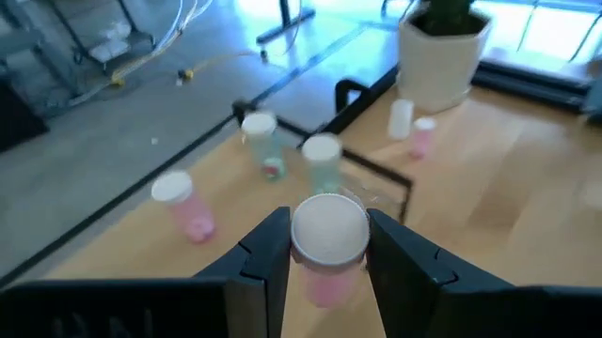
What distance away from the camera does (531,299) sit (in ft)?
0.127

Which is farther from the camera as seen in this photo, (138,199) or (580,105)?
(138,199)

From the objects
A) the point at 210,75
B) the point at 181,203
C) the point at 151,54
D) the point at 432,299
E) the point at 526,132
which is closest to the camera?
the point at 432,299

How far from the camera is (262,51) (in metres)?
2.678

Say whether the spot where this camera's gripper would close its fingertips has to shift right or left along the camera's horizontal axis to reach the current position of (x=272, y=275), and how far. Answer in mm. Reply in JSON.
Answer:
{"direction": "left", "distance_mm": 17}

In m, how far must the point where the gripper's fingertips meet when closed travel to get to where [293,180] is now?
0.177

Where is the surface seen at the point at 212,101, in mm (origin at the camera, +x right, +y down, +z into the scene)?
(-676, -521, 2245)

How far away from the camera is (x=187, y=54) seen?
2818mm

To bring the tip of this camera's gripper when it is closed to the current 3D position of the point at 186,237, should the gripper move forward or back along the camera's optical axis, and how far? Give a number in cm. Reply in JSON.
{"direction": "forward", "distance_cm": 14.6}

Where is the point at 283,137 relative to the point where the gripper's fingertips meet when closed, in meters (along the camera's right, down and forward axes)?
(-0.029, -0.052, 0.179)

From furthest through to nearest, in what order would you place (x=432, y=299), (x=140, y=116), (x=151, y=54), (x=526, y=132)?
(x=151, y=54), (x=140, y=116), (x=526, y=132), (x=432, y=299)

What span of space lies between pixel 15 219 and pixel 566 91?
2.384 m

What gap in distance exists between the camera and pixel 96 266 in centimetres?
24.6

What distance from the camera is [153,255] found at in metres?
0.247

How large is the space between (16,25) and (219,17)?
68.70 inches

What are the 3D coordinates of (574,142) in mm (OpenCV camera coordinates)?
(419, -47, 466)

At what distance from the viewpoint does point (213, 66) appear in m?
2.616

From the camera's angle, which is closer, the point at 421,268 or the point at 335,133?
the point at 421,268

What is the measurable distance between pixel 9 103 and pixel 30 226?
3.475 ft

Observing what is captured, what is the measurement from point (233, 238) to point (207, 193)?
60 mm

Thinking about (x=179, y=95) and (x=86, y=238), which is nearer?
(x=86, y=238)

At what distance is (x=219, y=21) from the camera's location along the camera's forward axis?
3.258 meters

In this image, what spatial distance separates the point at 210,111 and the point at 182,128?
23.1cm

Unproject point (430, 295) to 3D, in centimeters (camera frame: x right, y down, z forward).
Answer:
(2.6, 2.6, 6.3)

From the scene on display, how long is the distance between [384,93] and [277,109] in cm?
155.8

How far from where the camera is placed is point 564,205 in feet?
1.300

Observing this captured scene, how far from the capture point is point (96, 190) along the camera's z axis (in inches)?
69.09
